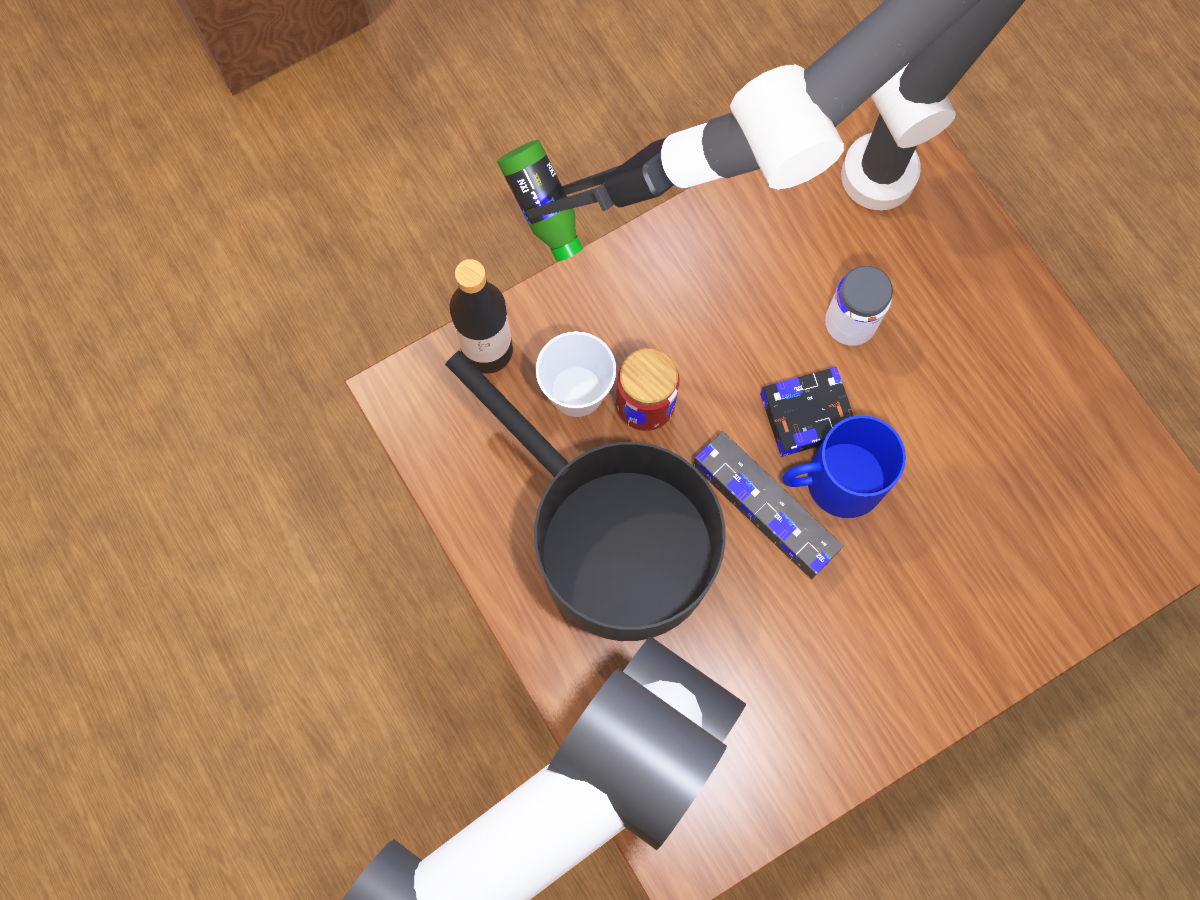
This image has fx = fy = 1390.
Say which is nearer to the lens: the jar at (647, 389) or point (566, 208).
point (566, 208)

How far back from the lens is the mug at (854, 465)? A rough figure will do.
1.6 metres

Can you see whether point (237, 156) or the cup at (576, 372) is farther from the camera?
point (237, 156)

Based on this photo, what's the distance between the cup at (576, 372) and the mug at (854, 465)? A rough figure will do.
0.3 metres

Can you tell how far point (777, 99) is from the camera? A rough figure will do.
1.1 metres

